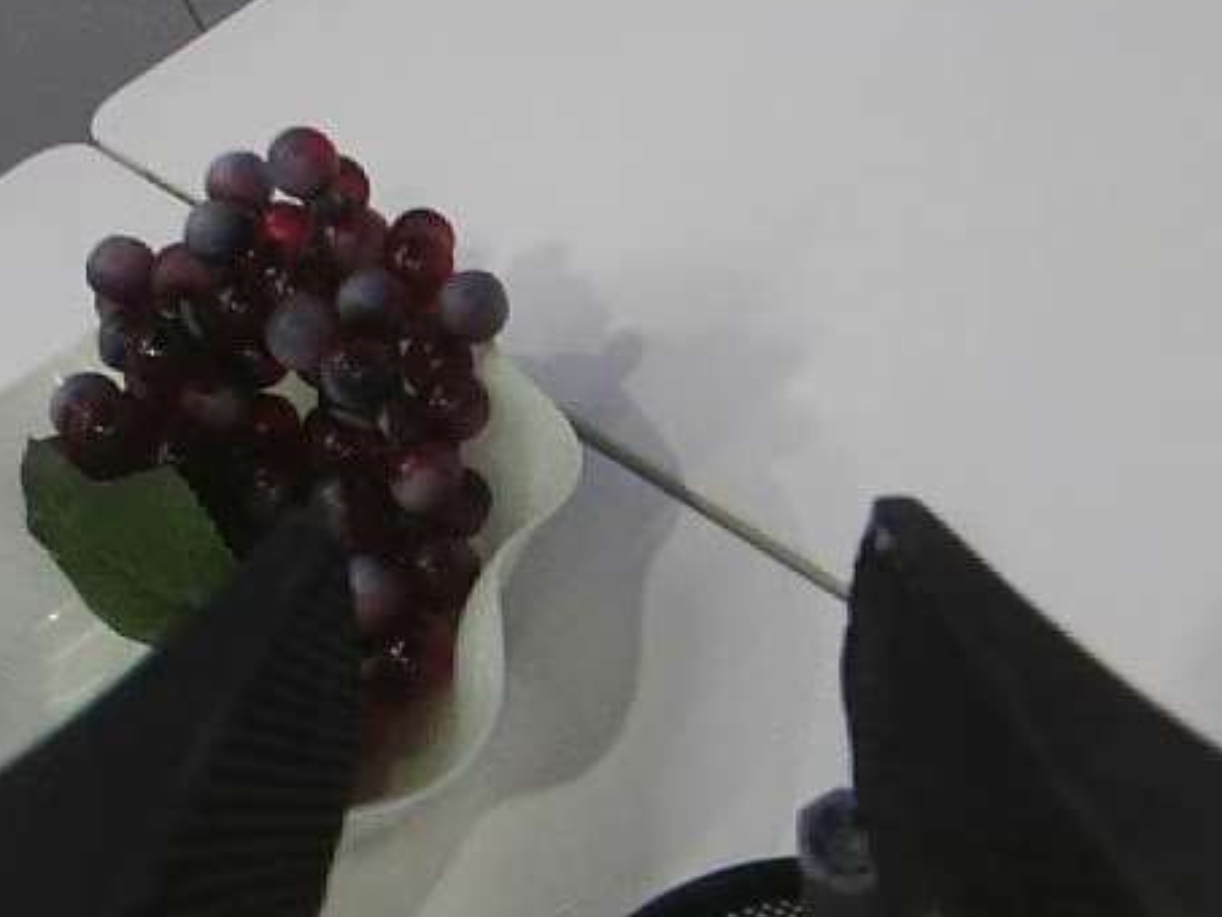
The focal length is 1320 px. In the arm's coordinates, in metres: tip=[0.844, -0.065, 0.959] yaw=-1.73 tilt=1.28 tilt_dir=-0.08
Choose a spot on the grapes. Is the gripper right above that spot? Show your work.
Grapes: pixel (306, 343)
Going straight down, the gripper lands at: (739, 895)
Offset right in the picture ≈ -0.101 m
Offset up in the picture ≈ 0.161 m
Picture right, in the arm's axes = (cos(yaw), sin(yaw)) = (cos(-1.73), sin(-1.73)) = (-0.159, -0.987)
Picture up, in the arm's axes = (-sin(yaw), cos(yaw)) = (0.987, -0.159)
Move = offset right × picture right + offset up × picture up = -0.101 × (-0.159, -0.987) + 0.161 × (0.987, -0.159) = (0.175, 0.074) m
Target = tip + move = (0.844, -0.065) + (0.175, 0.074) = (1.019, 0.009) m
Distance to move = √(0.175² + 0.074²) = 0.190 m
Lined up (within 0.02 m)? 0.190 ≥ 0.02, so no
